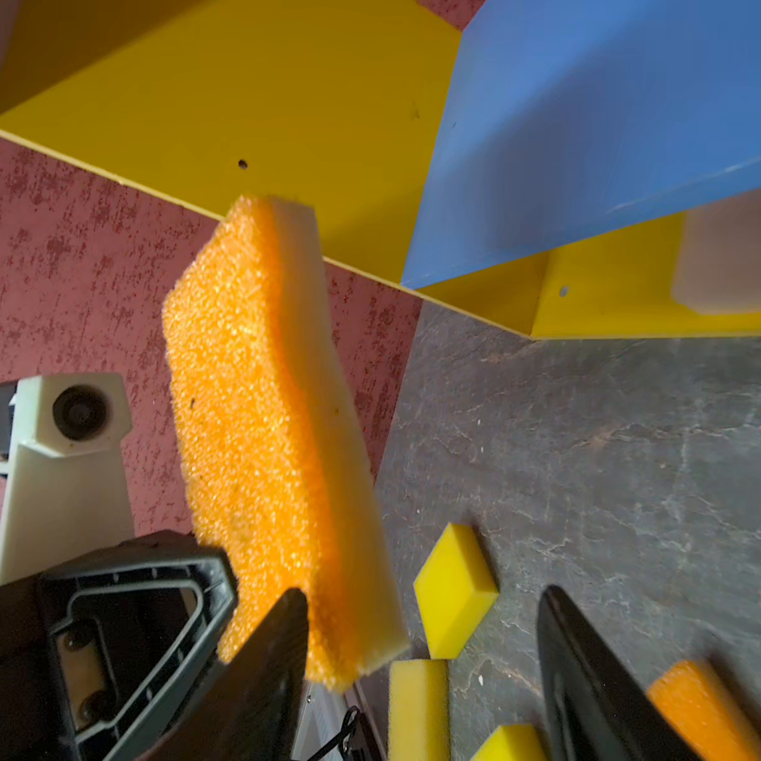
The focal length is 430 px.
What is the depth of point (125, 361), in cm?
57.5
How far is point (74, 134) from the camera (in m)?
0.250
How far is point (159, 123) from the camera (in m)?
0.267
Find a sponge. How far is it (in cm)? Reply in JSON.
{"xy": [268, 429], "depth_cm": 11.0}
